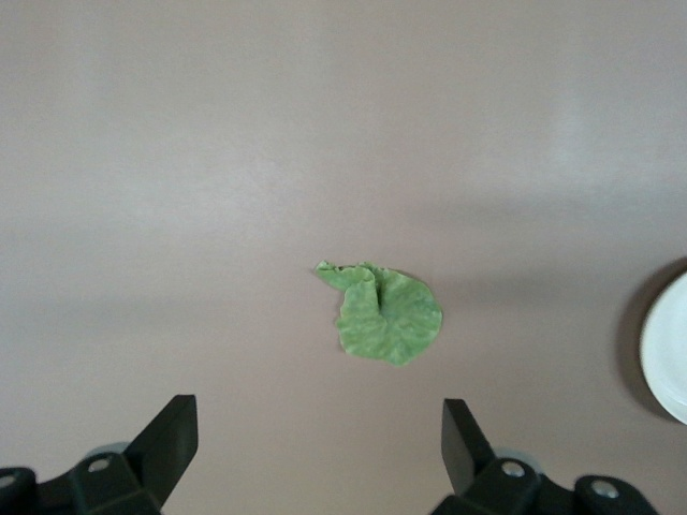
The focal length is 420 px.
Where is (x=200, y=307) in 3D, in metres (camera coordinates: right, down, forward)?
(-0.165, 0.051, 0.469)

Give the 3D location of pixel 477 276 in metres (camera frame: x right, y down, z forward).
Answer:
(0.143, 0.015, 0.455)

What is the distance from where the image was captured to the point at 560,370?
1.534ft

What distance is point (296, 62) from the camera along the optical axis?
1.404 ft

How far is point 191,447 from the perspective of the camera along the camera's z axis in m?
0.147

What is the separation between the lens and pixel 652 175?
0.434 metres

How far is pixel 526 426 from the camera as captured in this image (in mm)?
478

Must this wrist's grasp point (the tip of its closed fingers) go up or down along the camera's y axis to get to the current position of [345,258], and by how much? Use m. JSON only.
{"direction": "up", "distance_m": 0.067}

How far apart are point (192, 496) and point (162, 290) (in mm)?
258

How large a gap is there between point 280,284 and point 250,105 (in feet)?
0.635

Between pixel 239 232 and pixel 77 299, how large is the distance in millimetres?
206

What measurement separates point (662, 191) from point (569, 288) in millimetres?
138

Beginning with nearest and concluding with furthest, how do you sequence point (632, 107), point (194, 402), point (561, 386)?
point (194, 402) < point (632, 107) < point (561, 386)

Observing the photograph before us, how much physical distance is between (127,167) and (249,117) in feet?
0.476

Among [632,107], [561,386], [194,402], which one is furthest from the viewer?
[561,386]

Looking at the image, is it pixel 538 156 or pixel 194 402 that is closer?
pixel 194 402

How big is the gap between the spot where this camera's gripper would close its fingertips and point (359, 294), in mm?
290

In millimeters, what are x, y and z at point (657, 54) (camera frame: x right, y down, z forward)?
(313, -210, 416)

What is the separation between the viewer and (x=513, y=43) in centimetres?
41.9

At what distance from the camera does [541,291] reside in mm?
455

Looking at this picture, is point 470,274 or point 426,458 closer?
point 470,274

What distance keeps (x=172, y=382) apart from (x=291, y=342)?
150 millimetres

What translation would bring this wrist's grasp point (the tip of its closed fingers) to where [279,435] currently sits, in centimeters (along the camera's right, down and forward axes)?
(-6.9, 14.2, 32.5)

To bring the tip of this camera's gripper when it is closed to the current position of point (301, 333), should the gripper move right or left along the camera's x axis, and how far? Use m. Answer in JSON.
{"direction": "left", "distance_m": 0.041}

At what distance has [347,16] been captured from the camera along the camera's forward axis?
0.420m

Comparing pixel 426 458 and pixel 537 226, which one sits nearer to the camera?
pixel 537 226

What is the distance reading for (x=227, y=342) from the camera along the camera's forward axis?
0.474m
